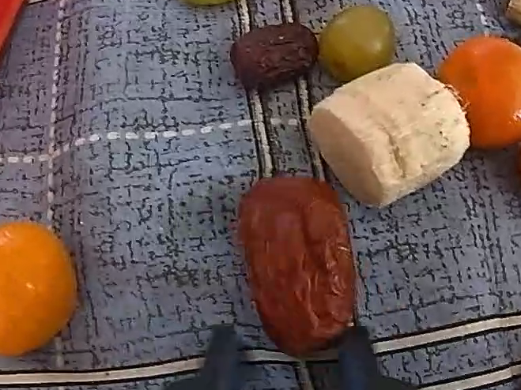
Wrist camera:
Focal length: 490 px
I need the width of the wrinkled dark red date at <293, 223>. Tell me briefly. The wrinkled dark red date at <293, 223>: about 1.0 inches.
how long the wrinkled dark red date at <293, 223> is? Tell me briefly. Looks like 1.7 inches.
